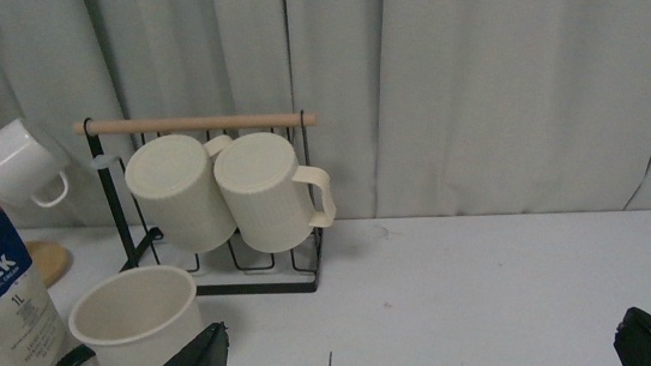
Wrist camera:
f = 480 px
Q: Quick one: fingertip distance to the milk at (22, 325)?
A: 0.38 meters.
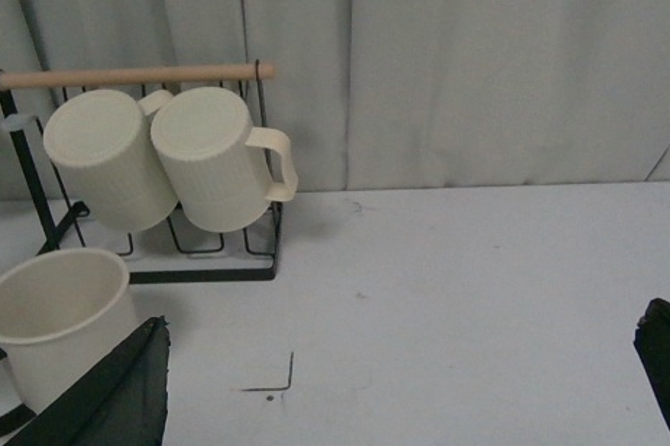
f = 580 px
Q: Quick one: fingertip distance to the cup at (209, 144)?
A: 0.34 meters.
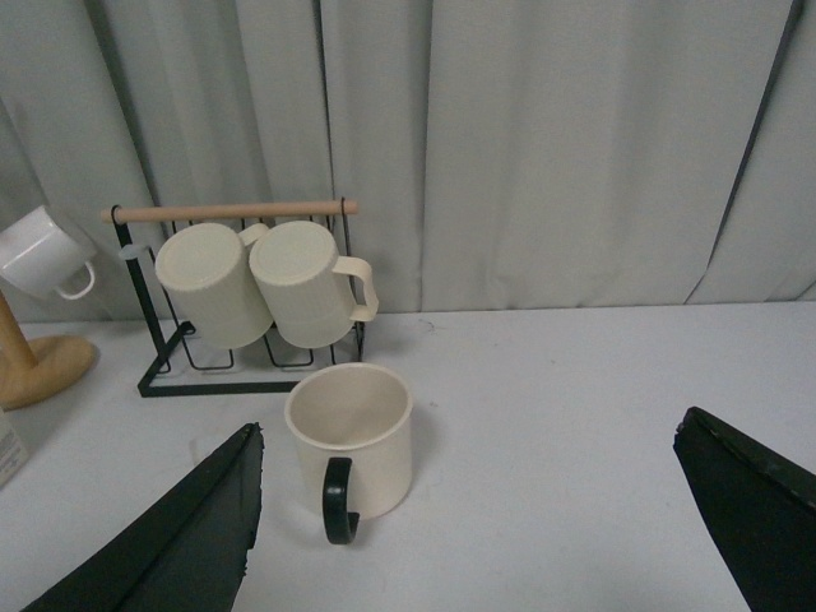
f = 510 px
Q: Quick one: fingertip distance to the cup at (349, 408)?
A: 0.35 meters.
